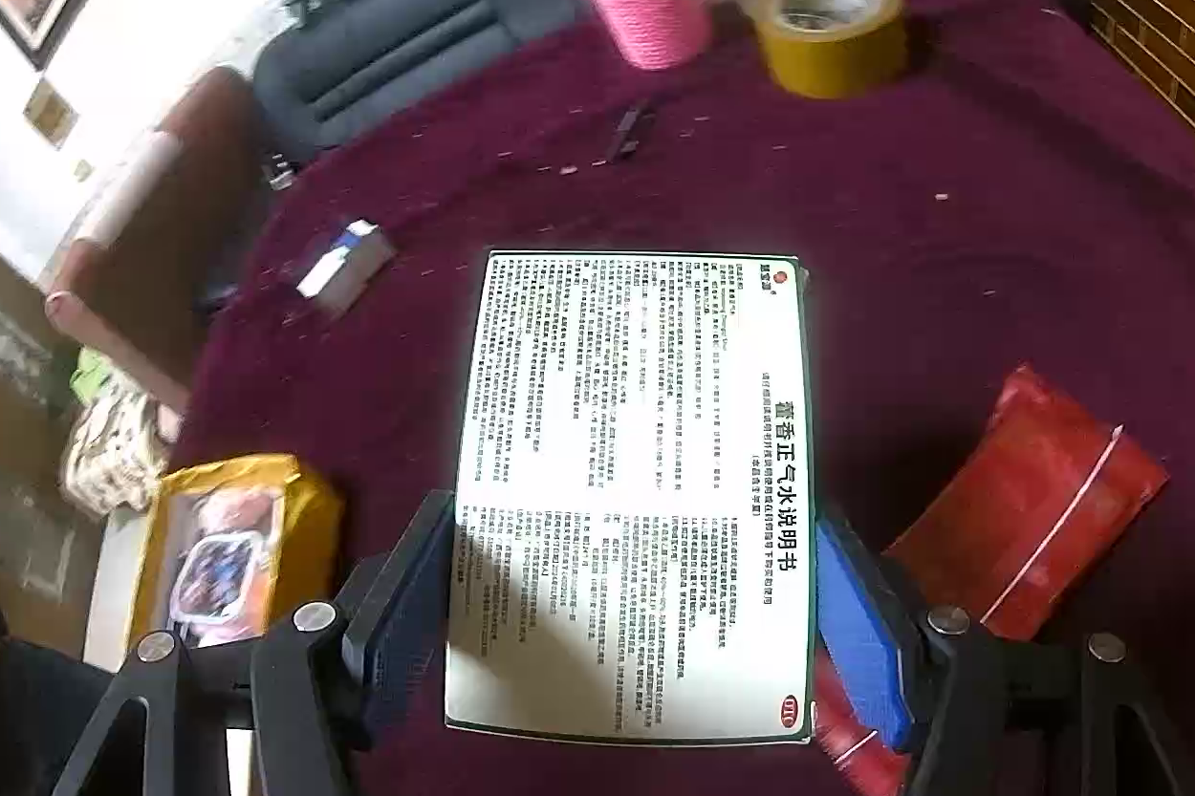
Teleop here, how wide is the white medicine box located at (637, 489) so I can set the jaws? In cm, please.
7.1 cm

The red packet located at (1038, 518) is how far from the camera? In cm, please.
16.6 cm

